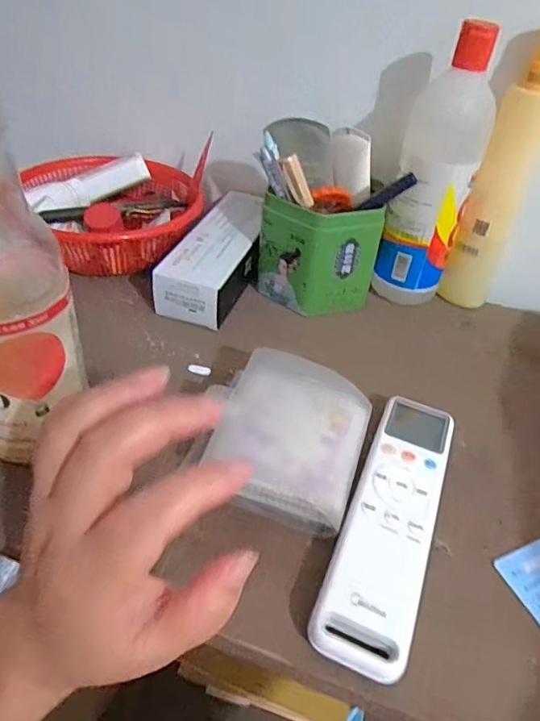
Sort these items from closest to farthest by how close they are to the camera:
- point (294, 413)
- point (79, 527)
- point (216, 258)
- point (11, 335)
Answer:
point (79, 527)
point (11, 335)
point (294, 413)
point (216, 258)

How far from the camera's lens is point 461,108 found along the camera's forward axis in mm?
367

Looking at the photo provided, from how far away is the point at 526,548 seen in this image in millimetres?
287

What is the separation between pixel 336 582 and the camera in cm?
24.8

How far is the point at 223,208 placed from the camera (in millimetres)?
480

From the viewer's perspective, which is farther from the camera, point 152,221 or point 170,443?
point 152,221

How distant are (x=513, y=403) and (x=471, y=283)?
0.419 feet

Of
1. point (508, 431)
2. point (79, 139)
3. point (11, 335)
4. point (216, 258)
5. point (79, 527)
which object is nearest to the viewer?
point (79, 527)

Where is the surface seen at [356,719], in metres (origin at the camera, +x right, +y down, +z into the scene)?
(0.084, 0.350, 0.499)

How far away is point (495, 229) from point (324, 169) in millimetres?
150

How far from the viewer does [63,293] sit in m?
0.25

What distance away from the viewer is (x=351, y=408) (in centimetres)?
32.6

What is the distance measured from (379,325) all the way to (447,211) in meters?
0.10

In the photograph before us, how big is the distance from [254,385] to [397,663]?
0.17m

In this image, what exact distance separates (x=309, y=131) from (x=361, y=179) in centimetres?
5.9

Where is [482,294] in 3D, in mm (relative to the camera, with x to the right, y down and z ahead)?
(190, -59, 459)

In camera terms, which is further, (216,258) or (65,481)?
(216,258)

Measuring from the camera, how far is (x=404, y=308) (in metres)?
0.46

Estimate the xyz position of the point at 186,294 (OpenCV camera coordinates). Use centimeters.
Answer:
(-6.4, -5.1, 39.5)

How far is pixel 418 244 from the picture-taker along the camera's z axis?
41.8 centimetres

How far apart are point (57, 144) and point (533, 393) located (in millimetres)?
527

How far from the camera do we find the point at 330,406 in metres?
0.32
